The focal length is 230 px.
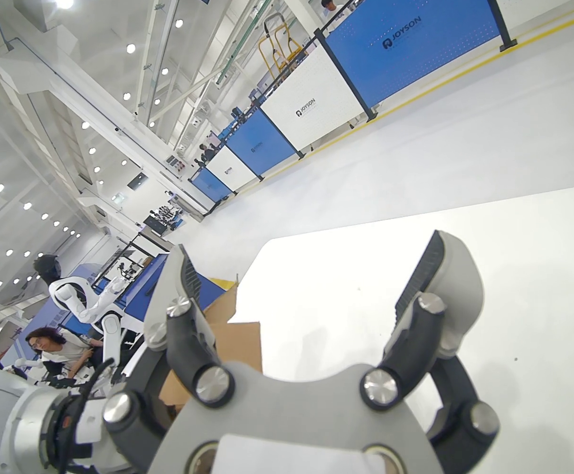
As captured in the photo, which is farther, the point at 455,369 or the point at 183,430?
the point at 455,369

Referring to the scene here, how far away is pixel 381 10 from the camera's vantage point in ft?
6.30

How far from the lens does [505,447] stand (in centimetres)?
19.6

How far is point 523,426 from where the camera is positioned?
0.20 m

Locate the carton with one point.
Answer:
[238,346]

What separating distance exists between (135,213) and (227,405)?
259.96 inches

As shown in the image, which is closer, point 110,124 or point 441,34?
point 441,34

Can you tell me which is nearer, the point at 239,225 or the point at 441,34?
the point at 441,34

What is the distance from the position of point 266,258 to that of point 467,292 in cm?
75.9

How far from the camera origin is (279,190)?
347.0 cm

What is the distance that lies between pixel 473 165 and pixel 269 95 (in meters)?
2.81

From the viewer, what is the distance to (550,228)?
28.5cm

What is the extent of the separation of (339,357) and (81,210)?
7.18 metres

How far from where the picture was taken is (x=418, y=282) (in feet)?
0.27

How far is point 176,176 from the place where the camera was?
15.727 feet

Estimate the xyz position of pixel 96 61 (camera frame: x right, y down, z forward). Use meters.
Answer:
(-3.354, -3.082, 3.694)

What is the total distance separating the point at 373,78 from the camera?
8.077 feet

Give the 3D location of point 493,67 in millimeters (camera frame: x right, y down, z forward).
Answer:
(1777, -1461, 1735)
